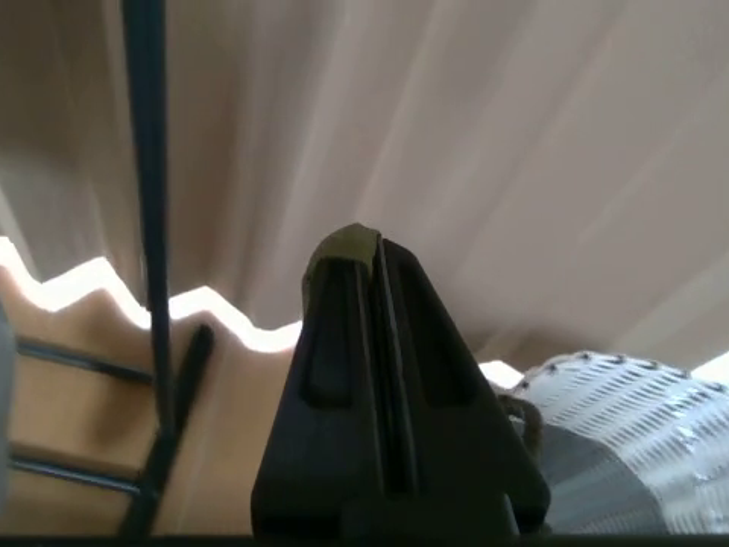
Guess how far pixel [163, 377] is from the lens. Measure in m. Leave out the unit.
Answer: 0.560
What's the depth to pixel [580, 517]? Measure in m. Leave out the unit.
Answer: 0.634
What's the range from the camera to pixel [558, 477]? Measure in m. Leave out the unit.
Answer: 0.662
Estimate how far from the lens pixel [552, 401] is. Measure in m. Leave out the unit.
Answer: 0.591
